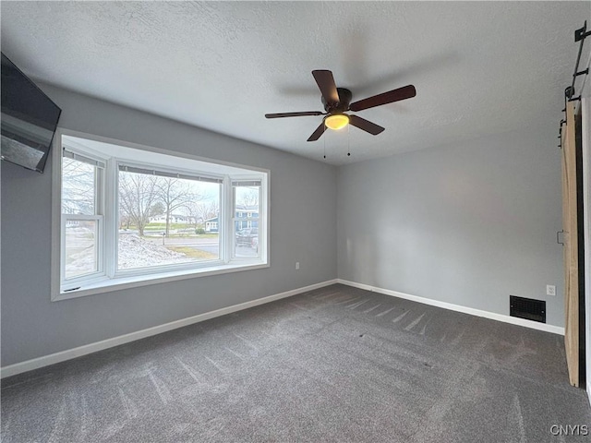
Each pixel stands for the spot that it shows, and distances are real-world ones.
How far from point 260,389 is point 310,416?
17.8 inches

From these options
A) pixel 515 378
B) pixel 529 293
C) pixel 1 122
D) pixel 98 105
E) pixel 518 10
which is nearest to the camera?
pixel 518 10

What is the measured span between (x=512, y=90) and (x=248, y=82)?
2385mm

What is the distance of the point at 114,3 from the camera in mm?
1340

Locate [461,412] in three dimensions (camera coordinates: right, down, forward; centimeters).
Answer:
(113, 131, 163)

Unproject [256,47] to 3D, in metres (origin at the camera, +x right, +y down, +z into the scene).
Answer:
(-0.27, -1.21, 1.66)

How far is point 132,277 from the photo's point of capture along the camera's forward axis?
9.49 ft

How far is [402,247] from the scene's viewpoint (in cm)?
411

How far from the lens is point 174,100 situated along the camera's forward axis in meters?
2.38

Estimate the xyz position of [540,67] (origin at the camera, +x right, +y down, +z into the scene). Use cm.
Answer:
(189, -118, 183)

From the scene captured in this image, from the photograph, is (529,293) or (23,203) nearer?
(23,203)

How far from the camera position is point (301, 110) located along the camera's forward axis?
8.30 feet

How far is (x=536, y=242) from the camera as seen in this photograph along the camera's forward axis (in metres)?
2.93

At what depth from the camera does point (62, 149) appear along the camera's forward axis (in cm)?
228

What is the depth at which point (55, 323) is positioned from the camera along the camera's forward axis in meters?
2.16

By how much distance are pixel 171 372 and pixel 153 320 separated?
0.91 m

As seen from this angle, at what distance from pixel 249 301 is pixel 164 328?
1182 mm

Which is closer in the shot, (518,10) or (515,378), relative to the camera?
(518,10)

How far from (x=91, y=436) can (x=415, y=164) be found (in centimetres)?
465

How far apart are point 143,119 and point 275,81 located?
1.65 m

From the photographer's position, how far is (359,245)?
4688 mm

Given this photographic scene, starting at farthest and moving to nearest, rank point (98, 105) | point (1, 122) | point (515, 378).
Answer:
point (98, 105) > point (515, 378) > point (1, 122)
